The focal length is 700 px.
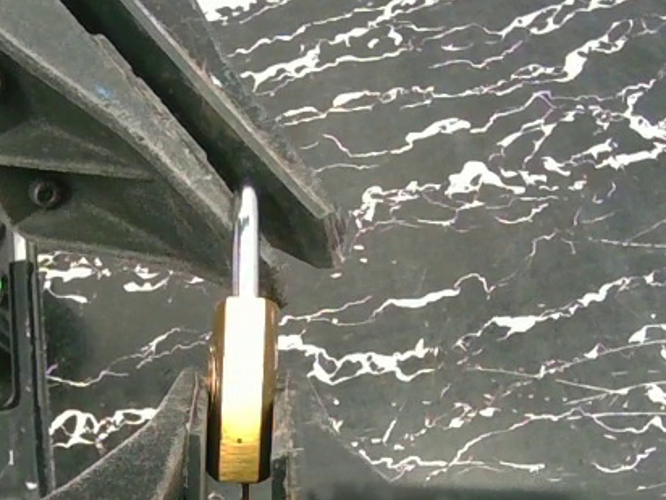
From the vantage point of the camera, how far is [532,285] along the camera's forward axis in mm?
512

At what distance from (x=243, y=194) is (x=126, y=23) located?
40 mm

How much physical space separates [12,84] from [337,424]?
36.6 cm

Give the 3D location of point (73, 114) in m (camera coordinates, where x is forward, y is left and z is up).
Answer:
(0.147, 0.055, 0.029)

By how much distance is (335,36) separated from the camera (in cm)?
64.7

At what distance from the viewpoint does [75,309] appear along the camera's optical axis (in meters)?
0.54

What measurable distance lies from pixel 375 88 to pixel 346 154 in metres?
0.07

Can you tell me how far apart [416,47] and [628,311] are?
287 millimetres

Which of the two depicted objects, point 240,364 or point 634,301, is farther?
point 634,301

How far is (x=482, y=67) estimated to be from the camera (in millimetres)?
612

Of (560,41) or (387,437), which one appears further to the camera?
(560,41)

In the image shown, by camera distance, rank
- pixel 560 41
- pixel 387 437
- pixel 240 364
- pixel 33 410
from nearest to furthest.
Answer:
1. pixel 240 364
2. pixel 387 437
3. pixel 33 410
4. pixel 560 41

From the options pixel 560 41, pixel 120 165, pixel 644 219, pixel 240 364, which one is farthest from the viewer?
pixel 560 41

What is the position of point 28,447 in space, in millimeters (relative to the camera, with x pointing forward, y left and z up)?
(487, 223, -144)

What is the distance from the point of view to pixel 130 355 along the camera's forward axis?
513mm

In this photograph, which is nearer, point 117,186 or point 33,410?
point 117,186

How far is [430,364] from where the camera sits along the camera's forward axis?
1.606 feet

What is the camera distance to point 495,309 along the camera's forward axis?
1.658ft

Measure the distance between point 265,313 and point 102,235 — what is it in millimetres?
63

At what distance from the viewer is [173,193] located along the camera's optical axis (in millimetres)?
138

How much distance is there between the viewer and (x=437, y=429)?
0.47 metres

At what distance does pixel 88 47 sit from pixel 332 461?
0.09m

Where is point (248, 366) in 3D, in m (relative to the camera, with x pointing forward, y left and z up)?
(0.118, 0.015, -0.020)
